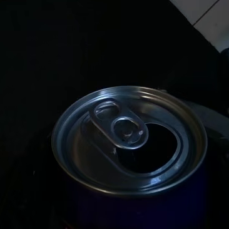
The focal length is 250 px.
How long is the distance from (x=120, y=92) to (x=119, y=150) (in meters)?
0.03

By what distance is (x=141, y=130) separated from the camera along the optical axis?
0.08 m

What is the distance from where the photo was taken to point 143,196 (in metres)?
0.07

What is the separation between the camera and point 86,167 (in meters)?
0.07

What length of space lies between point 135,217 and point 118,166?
0.01 m

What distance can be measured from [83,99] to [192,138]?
41mm

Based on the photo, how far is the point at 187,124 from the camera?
8.6cm

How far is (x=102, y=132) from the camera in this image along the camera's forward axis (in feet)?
0.26

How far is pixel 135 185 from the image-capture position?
0.07 meters

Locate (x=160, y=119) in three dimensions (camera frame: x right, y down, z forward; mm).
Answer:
(16, 2, 88)

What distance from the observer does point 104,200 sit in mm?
69

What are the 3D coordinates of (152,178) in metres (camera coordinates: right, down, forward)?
(0.011, 0.018, 0.072)

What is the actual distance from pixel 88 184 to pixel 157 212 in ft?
0.07

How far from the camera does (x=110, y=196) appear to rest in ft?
0.22

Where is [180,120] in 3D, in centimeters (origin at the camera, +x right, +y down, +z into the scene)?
(2.3, 0.2, 8.7)

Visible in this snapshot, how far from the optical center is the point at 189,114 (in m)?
0.09

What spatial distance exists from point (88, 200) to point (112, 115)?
3.0 cm
